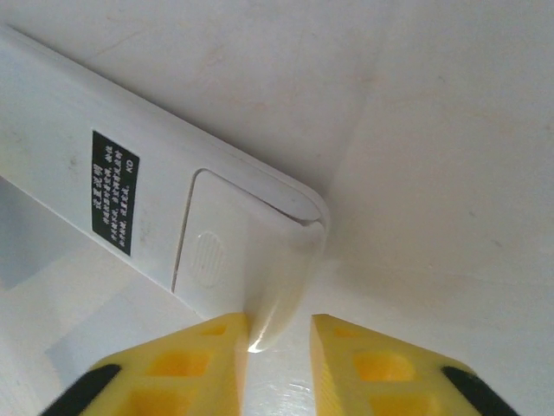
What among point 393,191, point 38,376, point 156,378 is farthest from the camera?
point 38,376

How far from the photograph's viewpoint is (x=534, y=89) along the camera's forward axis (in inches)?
2.53

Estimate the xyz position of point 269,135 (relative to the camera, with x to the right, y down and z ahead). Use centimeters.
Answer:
(-0.2, -1.9, 9.1)

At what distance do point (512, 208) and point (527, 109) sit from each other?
0.84 inches

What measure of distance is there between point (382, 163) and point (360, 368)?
47 millimetres

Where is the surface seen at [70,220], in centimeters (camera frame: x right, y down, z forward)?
(-6.9, 0.4, 11.4)

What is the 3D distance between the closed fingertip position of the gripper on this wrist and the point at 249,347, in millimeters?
10

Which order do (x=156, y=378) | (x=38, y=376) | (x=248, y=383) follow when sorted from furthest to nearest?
(x=38, y=376), (x=248, y=383), (x=156, y=378)

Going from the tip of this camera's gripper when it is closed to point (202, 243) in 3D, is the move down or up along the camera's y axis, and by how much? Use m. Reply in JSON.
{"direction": "up", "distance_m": 0.024}

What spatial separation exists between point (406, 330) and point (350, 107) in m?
0.066

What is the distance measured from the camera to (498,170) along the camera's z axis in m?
0.072

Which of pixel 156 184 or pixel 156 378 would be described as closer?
pixel 156 378

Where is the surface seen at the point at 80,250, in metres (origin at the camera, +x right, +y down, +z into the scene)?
(-0.089, 0.019, 0.155)

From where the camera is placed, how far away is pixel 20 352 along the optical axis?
0.248 metres

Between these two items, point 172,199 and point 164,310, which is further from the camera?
point 164,310

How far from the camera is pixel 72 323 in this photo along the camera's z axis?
19.1 centimetres

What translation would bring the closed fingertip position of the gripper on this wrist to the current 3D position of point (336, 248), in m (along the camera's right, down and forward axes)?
(0.016, -0.022, 0.003)

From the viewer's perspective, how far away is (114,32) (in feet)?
0.320

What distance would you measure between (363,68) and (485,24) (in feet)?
0.077

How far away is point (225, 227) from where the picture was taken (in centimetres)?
8.5

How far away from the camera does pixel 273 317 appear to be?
8.9 centimetres

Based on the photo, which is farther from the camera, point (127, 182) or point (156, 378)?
point (127, 182)

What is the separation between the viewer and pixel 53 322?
0.201 meters

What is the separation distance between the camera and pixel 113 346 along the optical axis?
0.594 feet

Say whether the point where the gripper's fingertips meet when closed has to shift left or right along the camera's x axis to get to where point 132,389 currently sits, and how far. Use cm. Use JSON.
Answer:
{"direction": "left", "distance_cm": 2.6}

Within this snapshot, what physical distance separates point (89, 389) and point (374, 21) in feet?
0.287
